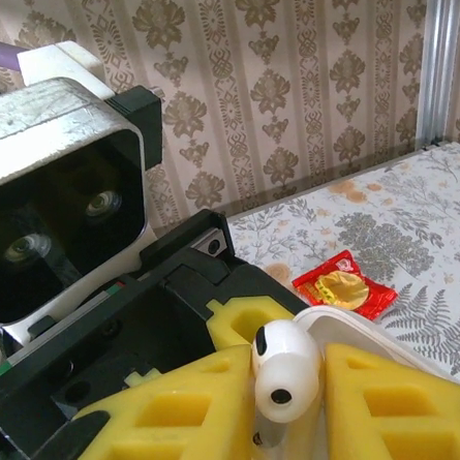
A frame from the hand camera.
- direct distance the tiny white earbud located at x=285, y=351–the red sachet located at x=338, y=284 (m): 0.42
